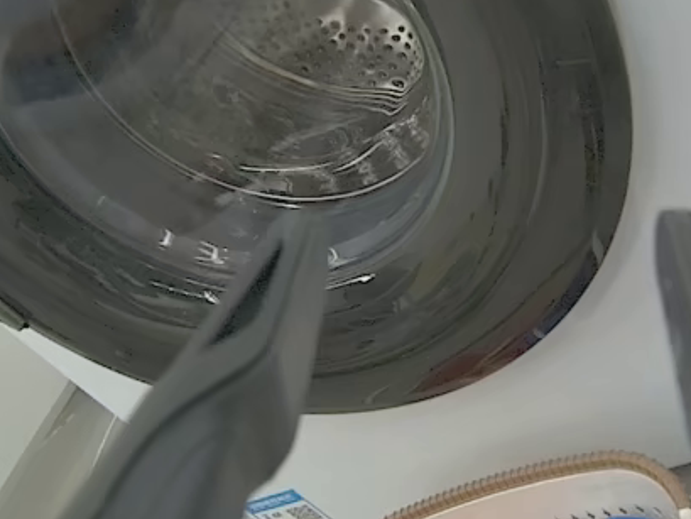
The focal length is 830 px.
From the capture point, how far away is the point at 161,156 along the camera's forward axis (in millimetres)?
609

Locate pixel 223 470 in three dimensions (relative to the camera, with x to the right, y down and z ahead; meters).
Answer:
(-0.012, 0.020, 0.086)

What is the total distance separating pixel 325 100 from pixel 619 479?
1.050 feet

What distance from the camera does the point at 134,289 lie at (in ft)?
2.07

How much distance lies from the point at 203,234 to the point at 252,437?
55.6 cm

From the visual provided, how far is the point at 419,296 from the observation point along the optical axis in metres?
0.54

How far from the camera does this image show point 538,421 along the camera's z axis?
647 mm

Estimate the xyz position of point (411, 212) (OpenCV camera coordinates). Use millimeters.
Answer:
(42, -31, 546)

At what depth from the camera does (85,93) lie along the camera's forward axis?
578 millimetres

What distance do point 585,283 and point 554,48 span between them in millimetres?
154

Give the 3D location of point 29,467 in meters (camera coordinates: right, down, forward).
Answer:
(-0.512, 0.335, 1.487)

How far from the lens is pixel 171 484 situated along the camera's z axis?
80 millimetres

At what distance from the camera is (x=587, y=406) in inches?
24.59

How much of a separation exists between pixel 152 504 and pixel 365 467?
67.7 cm

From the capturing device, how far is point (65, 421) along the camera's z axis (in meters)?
1.56

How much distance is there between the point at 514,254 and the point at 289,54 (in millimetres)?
187

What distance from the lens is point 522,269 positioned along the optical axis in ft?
1.60
